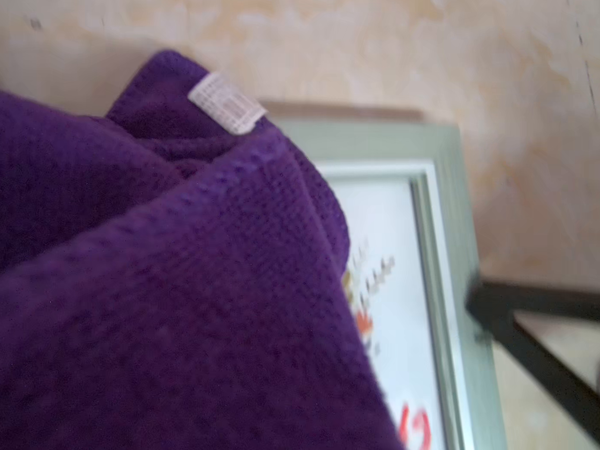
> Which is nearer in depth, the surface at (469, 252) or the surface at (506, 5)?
surface at (469, 252)
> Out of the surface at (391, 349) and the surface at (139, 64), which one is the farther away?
surface at (391, 349)
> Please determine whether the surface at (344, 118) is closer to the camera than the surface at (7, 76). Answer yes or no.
no
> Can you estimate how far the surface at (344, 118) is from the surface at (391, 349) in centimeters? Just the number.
10.2
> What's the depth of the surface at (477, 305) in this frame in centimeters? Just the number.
14.9
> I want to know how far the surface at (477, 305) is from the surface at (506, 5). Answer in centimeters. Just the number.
18.1
